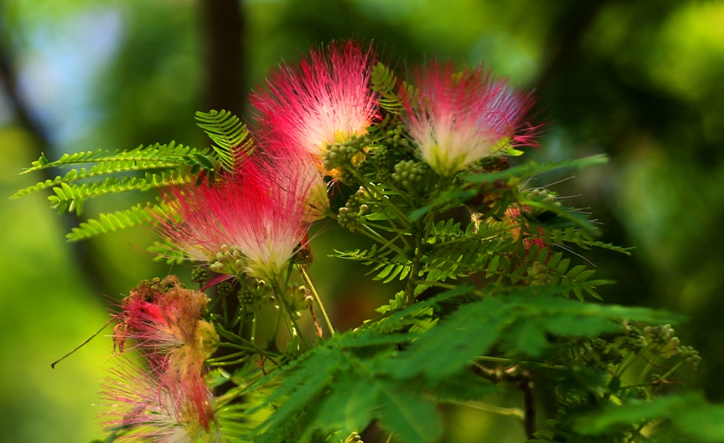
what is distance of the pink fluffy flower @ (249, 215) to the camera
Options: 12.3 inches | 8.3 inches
12.3 inches

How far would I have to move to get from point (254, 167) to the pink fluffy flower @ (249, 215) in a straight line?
0.6 inches.

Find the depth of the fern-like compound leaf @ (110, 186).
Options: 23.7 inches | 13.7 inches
13.7 inches

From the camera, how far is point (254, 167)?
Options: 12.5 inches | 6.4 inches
12.5 inches

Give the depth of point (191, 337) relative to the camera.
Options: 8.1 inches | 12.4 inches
12.4 inches

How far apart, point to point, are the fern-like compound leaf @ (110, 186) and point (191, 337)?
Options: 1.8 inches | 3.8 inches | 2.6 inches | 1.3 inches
2.6 inches

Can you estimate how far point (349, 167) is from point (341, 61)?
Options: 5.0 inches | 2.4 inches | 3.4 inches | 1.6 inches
1.6 inches

